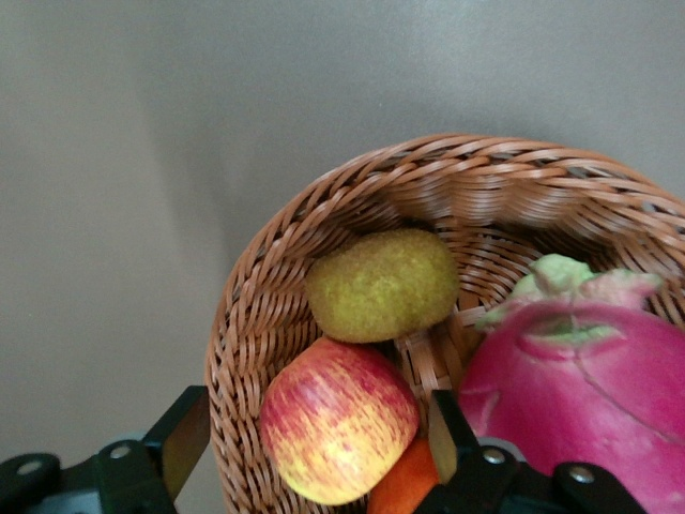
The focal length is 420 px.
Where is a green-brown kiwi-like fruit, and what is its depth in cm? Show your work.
Position in the image: (383, 284)
Endpoints: (311, 310), (455, 262)
Span in the image = √((455 − 311)² + (310 − 262)²) = 152 px
Actual span ≈ 6.6 cm
Depth = focal length × actual span ÷ span in the image = 420 × 6.6 ÷ 152 = 18.2 cm
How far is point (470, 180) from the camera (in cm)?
16.6
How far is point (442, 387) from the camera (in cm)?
22.1
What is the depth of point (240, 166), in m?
0.24
